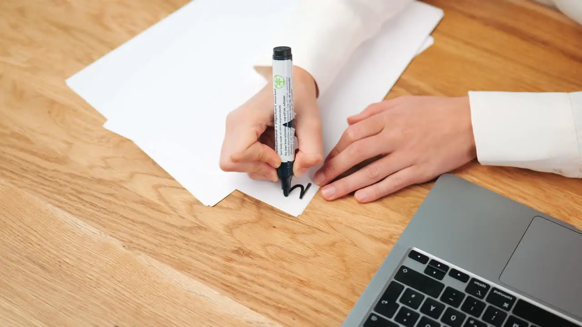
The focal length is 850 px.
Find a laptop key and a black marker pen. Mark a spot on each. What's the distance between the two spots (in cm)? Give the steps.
Laptop key: at (419, 281), depth ≈ 70.3 cm
Black marker pen: at (283, 114), depth ≈ 74.8 cm
Gap across the image ≈ 18.0 cm
Depth gap = 74.8 − 70.3 = 4.5 cm
Straight-line distance = √(gap across the image² + depth gap²) = √(18.0² + 4.5²) = 18.6 cm
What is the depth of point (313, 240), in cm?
75.4
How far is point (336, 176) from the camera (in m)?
0.803
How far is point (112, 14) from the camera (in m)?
0.957
